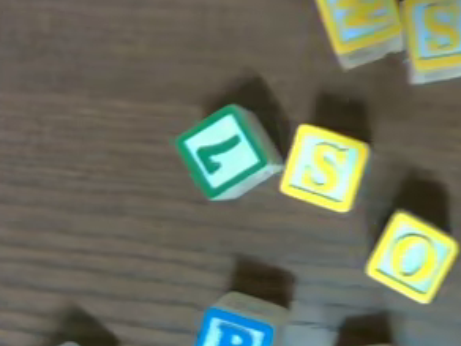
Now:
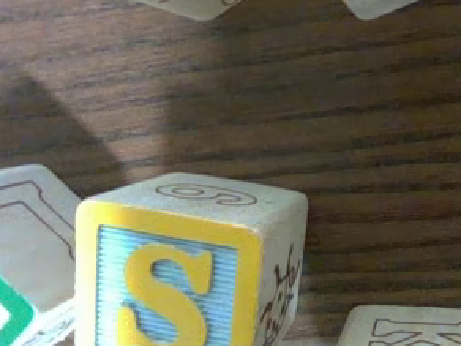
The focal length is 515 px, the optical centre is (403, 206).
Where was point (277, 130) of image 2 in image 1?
[364, 120]
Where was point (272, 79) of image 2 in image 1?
[367, 99]
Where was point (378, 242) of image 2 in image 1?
[397, 179]
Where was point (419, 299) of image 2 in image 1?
[410, 209]
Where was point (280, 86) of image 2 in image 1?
[370, 102]
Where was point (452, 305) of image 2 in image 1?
[425, 214]
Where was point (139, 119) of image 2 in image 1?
[303, 103]
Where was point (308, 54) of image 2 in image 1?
[385, 92]
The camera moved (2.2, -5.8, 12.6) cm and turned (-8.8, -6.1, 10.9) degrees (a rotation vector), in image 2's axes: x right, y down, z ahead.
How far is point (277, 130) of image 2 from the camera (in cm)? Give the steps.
Same point in image 1: (364, 120)
Lens distortion: small
Without the rotation = (364, 120) rotated by (8.8, 6.1, -10.9) degrees = (394, 41)
Disparity in x = 394 - 277 = 117 px
Pixels from centre = 394 - 403 = -9 px
Depth = (focal length · move right - pixels from centre · move ahead) / disparity = (515 · 2.2 - (-9) · 12.6) / 117 = (1133 - (-113.4)) / 117 = 1246.4 / 117 = 10.7 cm
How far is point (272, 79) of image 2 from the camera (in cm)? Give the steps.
Same point in image 1: (367, 99)
Lens distortion: small
Without the rotation = (367, 99) rotated by (8.8, 6.1, -10.9) degrees = (393, 18)
Disparity in x = 393 - 272 = 121 px
Pixels from centre = 393 - 403 = -10 px
Depth = (focal length · move right - pixels from centre · move ahead) / disparity = (515 · 2.2 - (-10) · 12.6) / 121 = (1133 - (-126)) / 121 = 1259 / 121 = 10.4 cm
